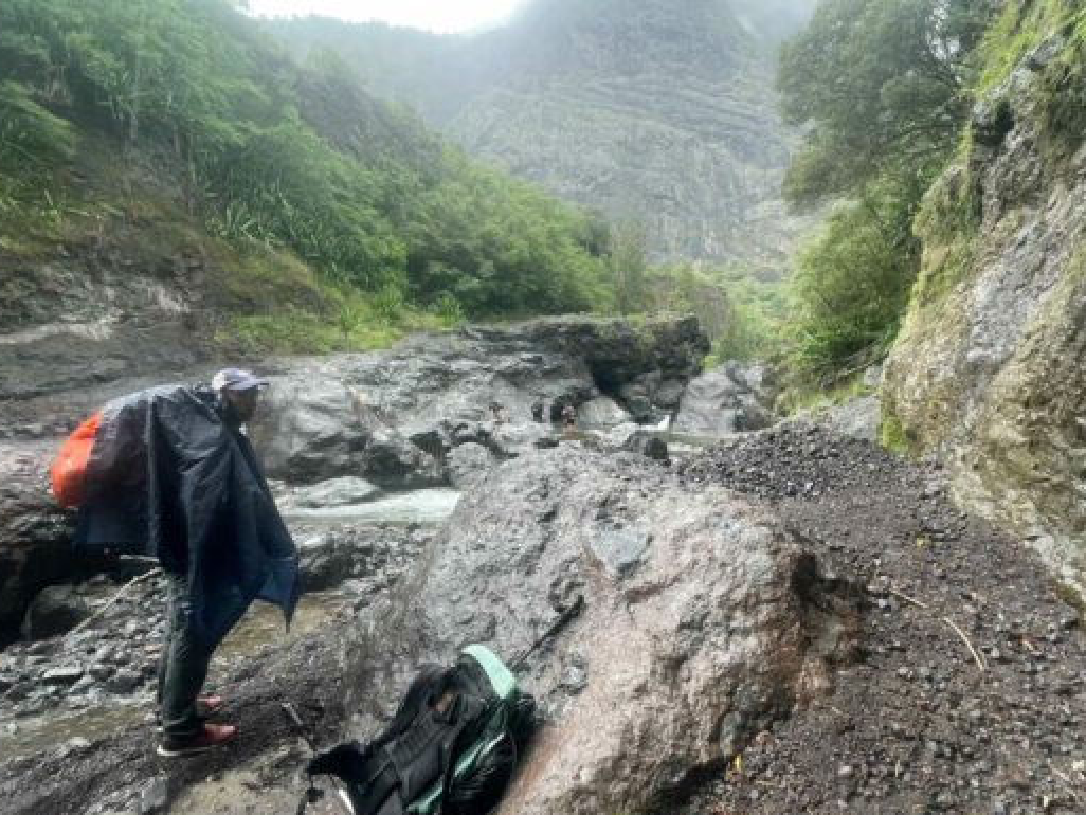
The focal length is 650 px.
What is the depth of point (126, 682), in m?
4.930
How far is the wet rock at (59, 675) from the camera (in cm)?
502.0
